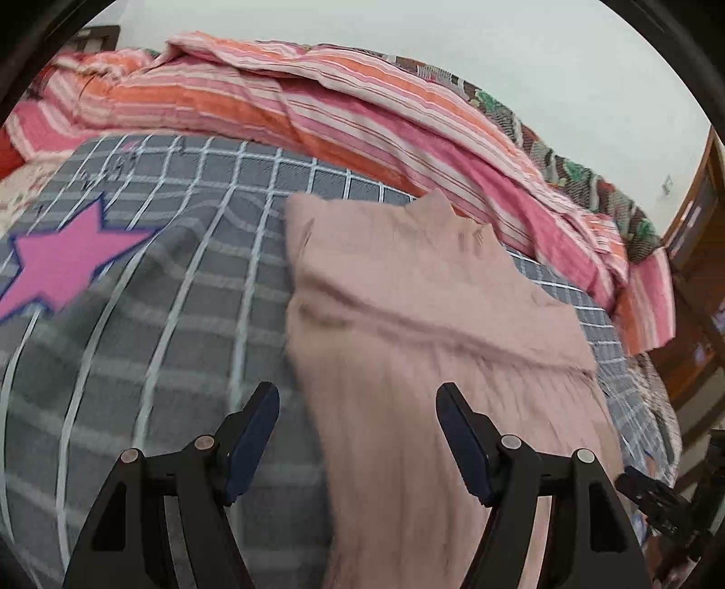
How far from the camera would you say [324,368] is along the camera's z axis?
0.144m

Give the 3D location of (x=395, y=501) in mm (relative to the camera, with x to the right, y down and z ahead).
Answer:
(16, 80, 100)

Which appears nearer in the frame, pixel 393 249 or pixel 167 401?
pixel 167 401

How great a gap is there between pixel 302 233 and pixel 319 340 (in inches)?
3.51

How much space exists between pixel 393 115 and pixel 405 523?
1.396 ft

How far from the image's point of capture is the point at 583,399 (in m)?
0.216

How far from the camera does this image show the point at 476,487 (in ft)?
0.212

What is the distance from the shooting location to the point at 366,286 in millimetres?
183

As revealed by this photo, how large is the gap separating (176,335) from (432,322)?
0.525 feet

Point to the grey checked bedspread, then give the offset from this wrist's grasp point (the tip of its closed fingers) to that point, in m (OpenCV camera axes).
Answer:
(181,317), offset (-0.098, -0.033, 0.003)

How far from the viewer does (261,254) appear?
20.2 cm

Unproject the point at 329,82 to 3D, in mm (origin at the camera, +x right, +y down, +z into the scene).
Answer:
(-37, -309, 272)

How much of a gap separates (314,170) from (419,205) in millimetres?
127

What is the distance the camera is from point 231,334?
141 mm

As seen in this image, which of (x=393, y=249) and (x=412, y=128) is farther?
(x=412, y=128)

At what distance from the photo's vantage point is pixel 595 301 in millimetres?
434

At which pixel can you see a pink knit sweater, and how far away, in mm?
(408, 317), 183 mm

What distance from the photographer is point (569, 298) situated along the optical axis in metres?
0.403

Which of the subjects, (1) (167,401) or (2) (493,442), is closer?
(2) (493,442)
